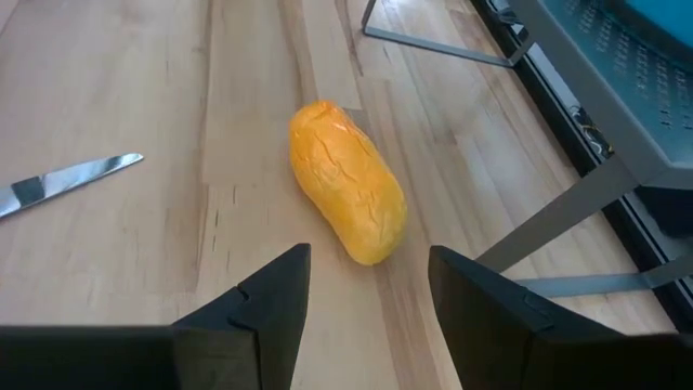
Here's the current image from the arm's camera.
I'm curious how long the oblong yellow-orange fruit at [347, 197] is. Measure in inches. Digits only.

4.4

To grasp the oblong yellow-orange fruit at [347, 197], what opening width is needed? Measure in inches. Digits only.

2.1

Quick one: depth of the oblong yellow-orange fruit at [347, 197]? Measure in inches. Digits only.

8.5

